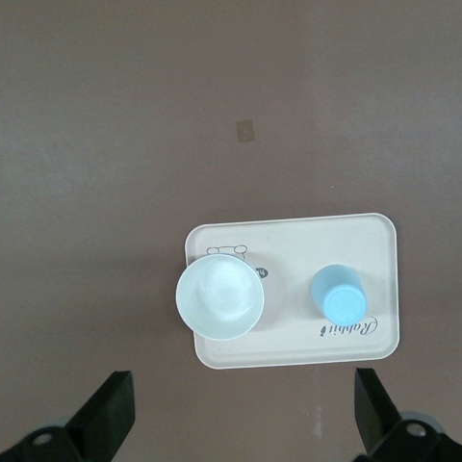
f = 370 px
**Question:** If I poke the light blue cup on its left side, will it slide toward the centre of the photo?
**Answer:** no

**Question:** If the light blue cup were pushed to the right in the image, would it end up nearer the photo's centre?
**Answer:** no

